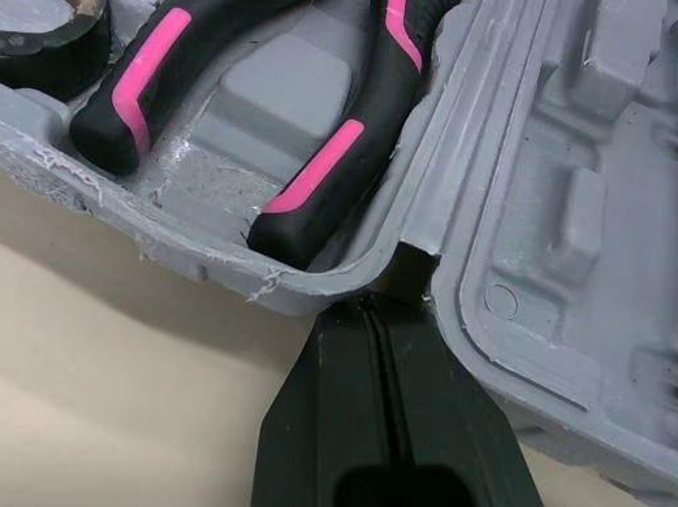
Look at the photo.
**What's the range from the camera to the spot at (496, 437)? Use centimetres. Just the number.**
6.3

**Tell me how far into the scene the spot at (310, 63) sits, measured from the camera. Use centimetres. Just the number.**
11.9

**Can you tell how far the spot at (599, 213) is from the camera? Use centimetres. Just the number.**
11.5

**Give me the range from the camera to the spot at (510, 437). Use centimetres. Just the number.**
6.5

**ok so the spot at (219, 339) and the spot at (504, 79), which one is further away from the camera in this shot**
spot at (504, 79)

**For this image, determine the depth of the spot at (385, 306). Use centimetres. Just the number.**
8.4

